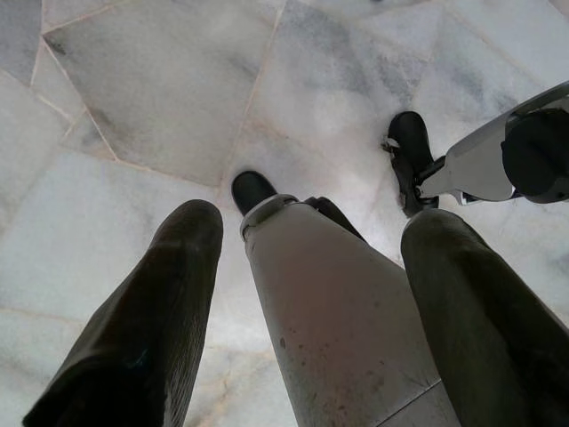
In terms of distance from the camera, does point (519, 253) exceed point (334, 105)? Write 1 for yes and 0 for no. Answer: 1
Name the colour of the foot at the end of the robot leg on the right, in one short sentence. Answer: The foot is black.
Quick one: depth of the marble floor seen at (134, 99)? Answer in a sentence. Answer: From the lens, the marble floor seen at (134, 99) is about 58.0 cm away.
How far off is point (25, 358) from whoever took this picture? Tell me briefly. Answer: The scene depth at point (25, 358) is 63.1 cm.
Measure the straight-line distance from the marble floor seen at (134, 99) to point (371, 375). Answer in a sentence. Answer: Measured in 3D, the distance from the marble floor seen at (134, 99) to point (371, 375) is 59.4 cm.
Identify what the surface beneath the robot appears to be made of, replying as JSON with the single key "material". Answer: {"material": "marble"}
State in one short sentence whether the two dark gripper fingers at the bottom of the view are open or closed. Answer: The gripper fingers are open.
